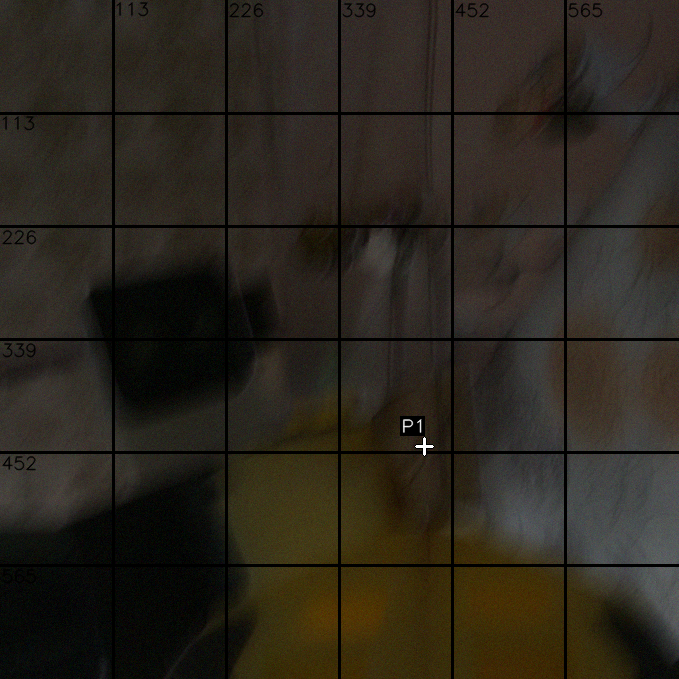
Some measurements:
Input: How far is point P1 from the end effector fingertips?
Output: 17 millimetres
